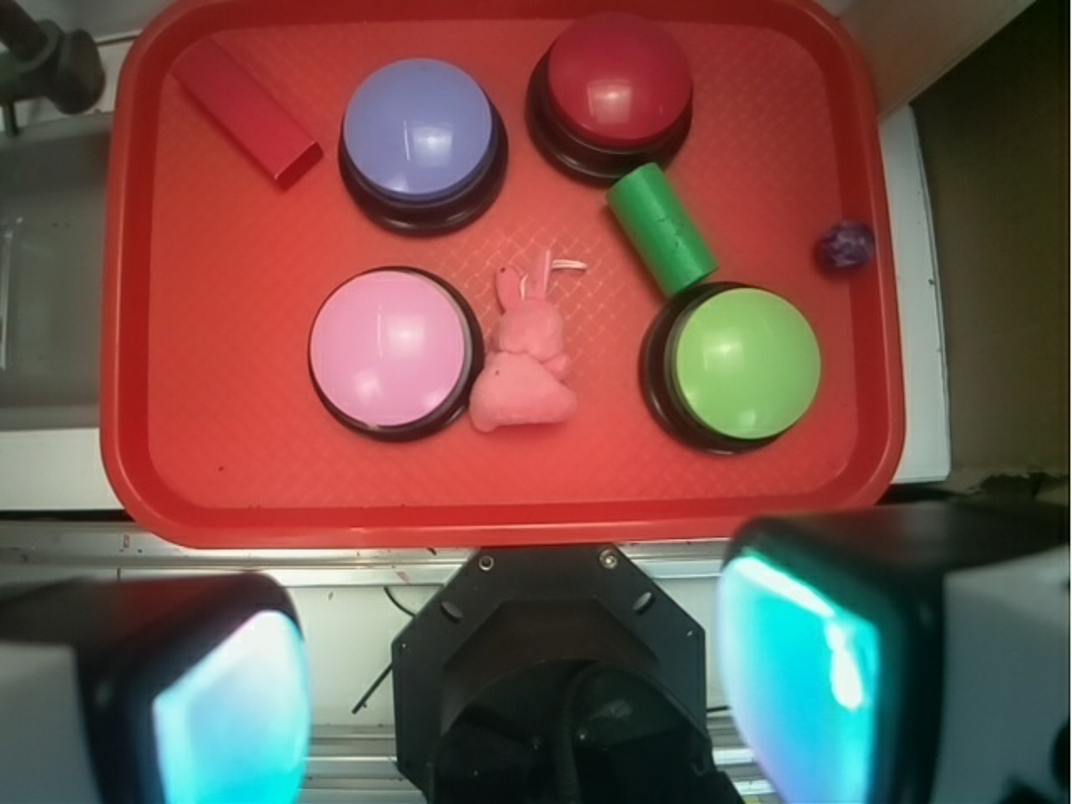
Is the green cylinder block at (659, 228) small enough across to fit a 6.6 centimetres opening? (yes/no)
Yes.
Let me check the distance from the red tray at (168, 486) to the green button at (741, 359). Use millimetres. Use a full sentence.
The vector from the red tray at (168, 486) to the green button at (741, 359) has a length of 285 millimetres.
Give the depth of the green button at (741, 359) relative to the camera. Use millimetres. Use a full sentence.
The distance from the camera to the green button at (741, 359) is 251 millimetres.
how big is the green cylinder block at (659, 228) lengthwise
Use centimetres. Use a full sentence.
Based on the photo, the length of the green cylinder block at (659, 228) is estimated at 6.1 centimetres.
